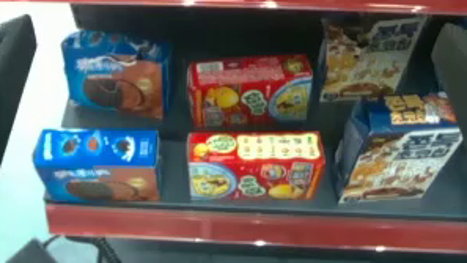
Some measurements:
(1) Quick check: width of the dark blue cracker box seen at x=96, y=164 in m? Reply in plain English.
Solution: My estimate is 0.082 m.
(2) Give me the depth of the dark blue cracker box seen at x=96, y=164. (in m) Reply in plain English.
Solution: Close to 0.543 m.
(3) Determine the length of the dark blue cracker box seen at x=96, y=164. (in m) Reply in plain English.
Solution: 0.131 m.
